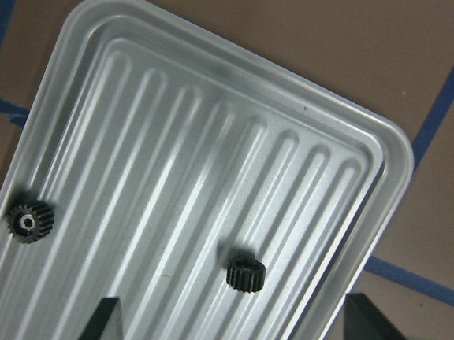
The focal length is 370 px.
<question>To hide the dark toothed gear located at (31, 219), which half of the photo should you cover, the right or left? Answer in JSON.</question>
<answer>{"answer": "left"}</answer>
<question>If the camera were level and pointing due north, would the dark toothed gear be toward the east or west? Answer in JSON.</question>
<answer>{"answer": "west"}</answer>
